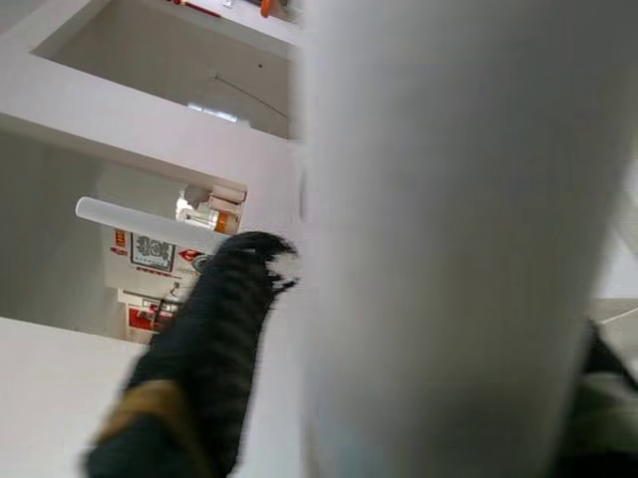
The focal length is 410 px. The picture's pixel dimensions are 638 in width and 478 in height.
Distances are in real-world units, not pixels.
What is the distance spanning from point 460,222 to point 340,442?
36mm

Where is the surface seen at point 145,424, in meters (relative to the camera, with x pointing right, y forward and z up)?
(-0.027, 0.062, -0.029)

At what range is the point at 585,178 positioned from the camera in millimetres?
45

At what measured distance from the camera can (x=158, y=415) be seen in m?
0.064

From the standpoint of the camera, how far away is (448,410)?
0.167 feet

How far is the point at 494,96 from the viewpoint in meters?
0.043

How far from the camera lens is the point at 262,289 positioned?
88mm

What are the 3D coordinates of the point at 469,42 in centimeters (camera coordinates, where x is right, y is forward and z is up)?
(1.6, 4.2, 2.0)

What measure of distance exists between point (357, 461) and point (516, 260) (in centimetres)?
3.5

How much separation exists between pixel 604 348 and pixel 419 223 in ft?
0.108

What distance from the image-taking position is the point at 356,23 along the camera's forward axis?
4.6 centimetres

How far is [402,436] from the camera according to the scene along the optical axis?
5.3cm

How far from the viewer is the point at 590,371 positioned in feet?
0.170

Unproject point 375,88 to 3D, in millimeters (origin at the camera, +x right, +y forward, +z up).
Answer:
(6, 46, 17)

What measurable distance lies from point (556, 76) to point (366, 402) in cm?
4.5

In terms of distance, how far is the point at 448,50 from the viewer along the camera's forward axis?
0.043 metres
